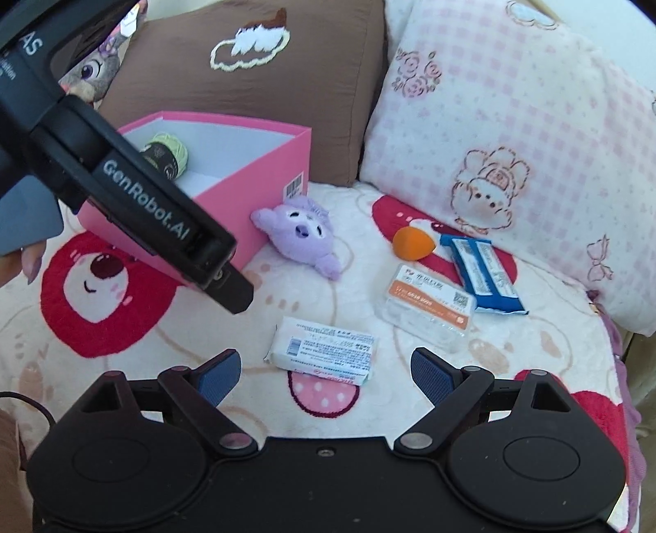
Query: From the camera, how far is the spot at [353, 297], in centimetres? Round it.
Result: 30 cm
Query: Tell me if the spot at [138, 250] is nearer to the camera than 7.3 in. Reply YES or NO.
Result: NO
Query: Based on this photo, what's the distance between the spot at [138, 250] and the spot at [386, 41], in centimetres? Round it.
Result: 46 cm
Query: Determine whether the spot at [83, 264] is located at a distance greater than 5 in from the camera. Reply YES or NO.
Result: YES
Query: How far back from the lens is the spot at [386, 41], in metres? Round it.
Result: 0.36 m
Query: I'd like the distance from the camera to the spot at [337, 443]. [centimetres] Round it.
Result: 6 cm
